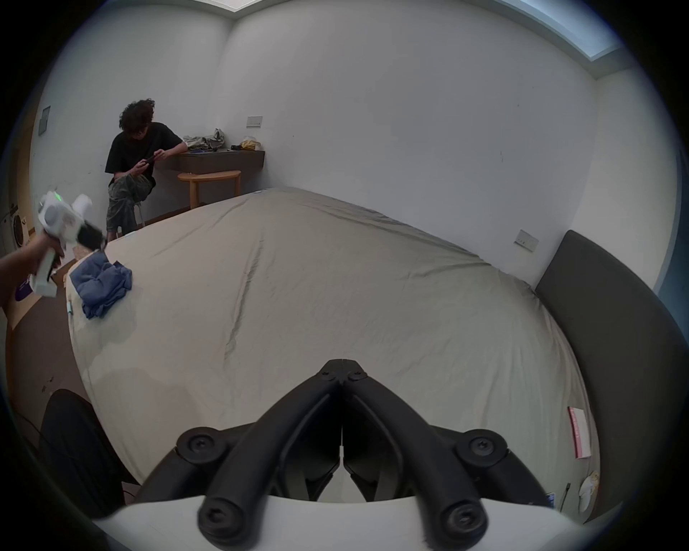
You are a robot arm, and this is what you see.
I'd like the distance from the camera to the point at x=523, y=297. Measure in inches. Approximately 33.6 in
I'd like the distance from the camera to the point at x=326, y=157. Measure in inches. Approximately 48.2 in
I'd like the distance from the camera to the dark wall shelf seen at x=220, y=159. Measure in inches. Approximately 40.8 in
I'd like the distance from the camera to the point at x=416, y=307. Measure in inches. Approximately 22.2 in
